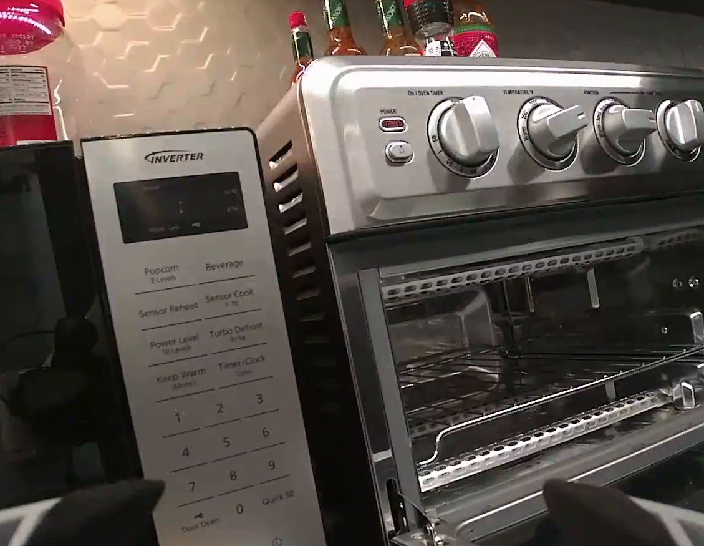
What's the 3D distance the spot at pixel (394,109) to the spot at pixel (337,77), in centimeters? Round it. Leave out the unit.

4

How far apart are the spot at pixel (72,386) and the spot at pixel (590,429) in real space, point to point, in centimeters? Round it. Leave out the unit.

39

Estimate the camera's range to the spot at pixel (375,533). Measure in centimeters. Round it. Leave out the unit.

35

